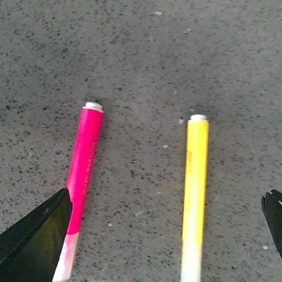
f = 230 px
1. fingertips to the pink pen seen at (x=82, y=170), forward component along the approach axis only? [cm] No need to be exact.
6 centimeters.
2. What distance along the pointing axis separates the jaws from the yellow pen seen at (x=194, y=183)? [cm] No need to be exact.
6 centimeters.
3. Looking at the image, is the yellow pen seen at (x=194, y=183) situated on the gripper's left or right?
Right.
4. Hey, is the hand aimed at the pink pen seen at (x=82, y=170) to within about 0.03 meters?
No.
